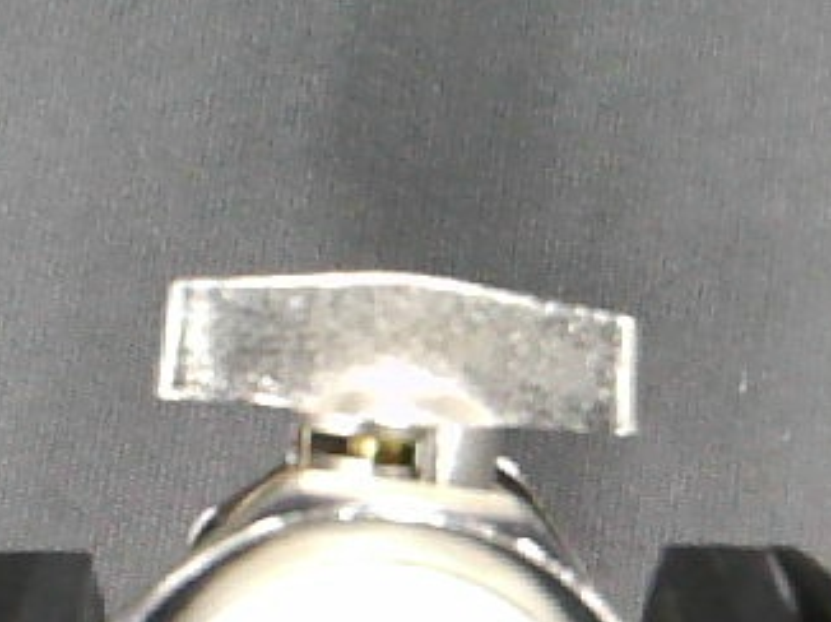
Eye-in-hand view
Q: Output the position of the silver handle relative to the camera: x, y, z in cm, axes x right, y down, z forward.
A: (0.2, 0.5, 11.6)
